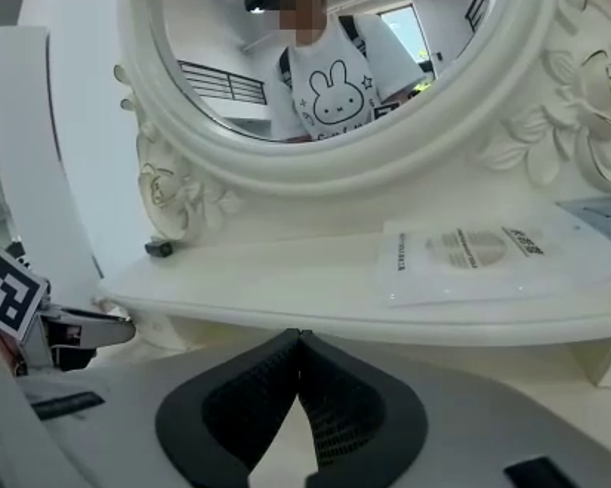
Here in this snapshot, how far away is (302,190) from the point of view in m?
0.198

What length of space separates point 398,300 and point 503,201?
0.132 meters

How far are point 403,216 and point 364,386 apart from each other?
15.0 cm

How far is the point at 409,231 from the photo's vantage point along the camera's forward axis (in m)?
0.174

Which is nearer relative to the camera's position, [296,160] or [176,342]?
[296,160]

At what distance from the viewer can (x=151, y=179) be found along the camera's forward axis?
274 millimetres

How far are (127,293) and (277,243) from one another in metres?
0.185

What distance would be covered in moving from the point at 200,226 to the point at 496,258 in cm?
31.8

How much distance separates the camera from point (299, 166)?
0.186m

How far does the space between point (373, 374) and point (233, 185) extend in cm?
22.7

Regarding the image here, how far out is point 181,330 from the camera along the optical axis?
243 mm

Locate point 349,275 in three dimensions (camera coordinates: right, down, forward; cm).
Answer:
(3.0, 2.2, 15.1)

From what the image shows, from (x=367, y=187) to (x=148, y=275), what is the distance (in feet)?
0.921

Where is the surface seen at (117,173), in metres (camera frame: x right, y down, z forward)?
(-0.379, -0.131, 0.353)

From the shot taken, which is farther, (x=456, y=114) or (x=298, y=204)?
(x=298, y=204)

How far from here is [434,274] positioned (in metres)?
0.120

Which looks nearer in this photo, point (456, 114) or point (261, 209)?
point (456, 114)

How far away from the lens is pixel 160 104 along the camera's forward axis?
218 mm

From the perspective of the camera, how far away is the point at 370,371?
0.078m

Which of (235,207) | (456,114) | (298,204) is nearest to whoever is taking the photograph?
(456,114)

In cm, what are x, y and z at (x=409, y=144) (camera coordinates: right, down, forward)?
(7.8, -7.3, 14.7)

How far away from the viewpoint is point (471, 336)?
0.283 feet

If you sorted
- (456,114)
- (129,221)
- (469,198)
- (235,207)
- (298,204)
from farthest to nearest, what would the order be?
(129,221) > (235,207) > (298,204) > (469,198) > (456,114)
